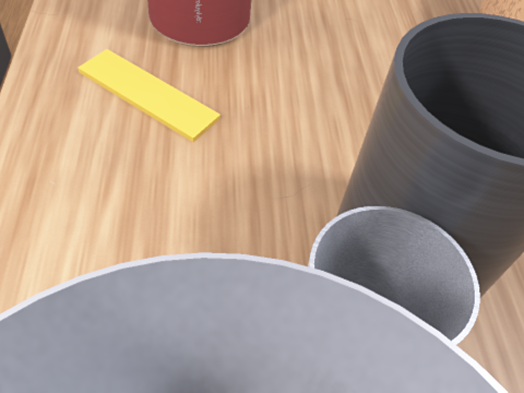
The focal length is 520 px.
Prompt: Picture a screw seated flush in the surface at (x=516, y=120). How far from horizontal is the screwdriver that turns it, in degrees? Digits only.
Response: 0

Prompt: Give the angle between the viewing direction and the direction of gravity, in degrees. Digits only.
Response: 38

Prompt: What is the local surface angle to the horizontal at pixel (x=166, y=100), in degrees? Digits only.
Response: 0

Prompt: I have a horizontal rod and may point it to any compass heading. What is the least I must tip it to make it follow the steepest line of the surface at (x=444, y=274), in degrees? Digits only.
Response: 87

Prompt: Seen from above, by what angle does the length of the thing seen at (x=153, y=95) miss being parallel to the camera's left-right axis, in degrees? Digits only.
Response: 35

